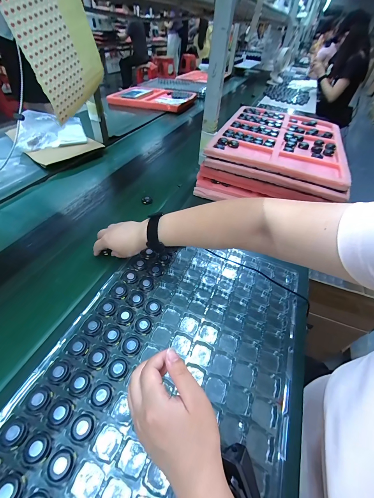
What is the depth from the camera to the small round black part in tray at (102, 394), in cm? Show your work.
Opposite edges: (101, 383), (101, 407)
Physical size parallel to the image plane ≈ 3.3 cm
Size in pixels = 407 − 383 = 24 px
Focal length ≈ 220 px
Distance = focal length × physical size / size in pixels = 220 × 3.3 / 24 = 30.2 cm
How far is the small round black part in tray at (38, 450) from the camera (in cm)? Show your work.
Opposite edges: (36, 434), (36, 463)
Physical size parallel to the image plane ≈ 3.4 cm
Size in pixels = 463 − 434 = 29 px
Distance = focal length × physical size / size in pixels = 220 × 3.4 / 29 = 25.8 cm
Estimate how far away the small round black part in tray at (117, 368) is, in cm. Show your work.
Opposite edges: (118, 358), (118, 379)
Physical size parallel to the image plane ≈ 3.2 cm
Size in pixels = 379 − 358 = 21 px
Distance = focal length × physical size / size in pixels = 220 × 3.2 / 21 = 33.5 cm
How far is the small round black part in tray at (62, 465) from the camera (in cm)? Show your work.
Opposite edges: (68, 449), (53, 482)
Physical size parallel to the image plane ≈ 4.3 cm
Size in pixels = √((68 − 53)² + (482 − 449)²) = 36 px
Distance = focal length × physical size / size in pixels = 220 × 4.3 / 36 = 26.3 cm
